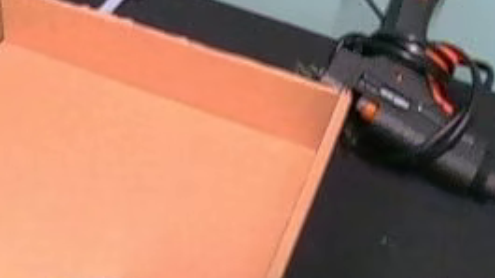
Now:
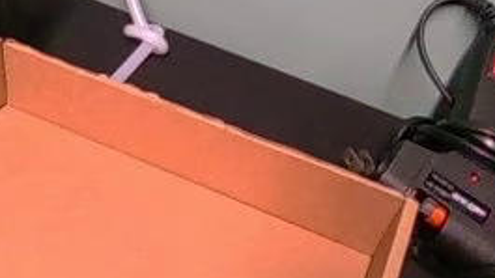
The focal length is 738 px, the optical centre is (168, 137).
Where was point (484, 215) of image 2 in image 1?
[407, 107]
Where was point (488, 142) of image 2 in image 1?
[411, 47]
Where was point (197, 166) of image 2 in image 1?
[167, 82]
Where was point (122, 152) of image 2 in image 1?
[104, 75]
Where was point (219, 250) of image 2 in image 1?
[188, 148]
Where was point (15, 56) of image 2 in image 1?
out of view
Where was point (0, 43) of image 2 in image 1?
out of view
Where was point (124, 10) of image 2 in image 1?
out of view
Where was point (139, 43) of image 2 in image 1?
out of view
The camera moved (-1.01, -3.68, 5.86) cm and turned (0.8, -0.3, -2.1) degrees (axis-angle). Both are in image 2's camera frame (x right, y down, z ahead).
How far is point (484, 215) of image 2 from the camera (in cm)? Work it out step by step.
Same point in image 1: (407, 107)
Lens distortion: small
With the camera's turn undone = (407, 107) rotated by (-0.8, 0.3, 2.1) degrees = (412, 126)
Parallax in y = 126 - 215 = -89 px
Pixels from centre = 126 - 137 = -11 px
Depth = (focal length * move down - pixels from centre * move ahead) / parallax = (738 * (-3.68) - (-11) * 5.86) / (-89) = (-2715.84 - (-64.46)) / (-89) = -2651.38 / (-89) = 29.8 cm
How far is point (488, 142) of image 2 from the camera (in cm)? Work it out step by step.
Same point in image 1: (411, 47)
Lens distortion: small
With the camera's turn undone = (411, 47) rotated by (-0.8, 0.3, 2.1) degrees = (418, 66)
Parallax in y = 66 - 142 = -76 px
Pixels from centre = 66 - 137 = -71 px
Depth = (focal length * move down - pixels from centre * move ahead) / parallax = (738 * (-3.68) - (-71) * 5.86) / (-76) = (-2715.84 - (-416.06)) / (-76) = -2299.78 / (-76) = 30.3 cm
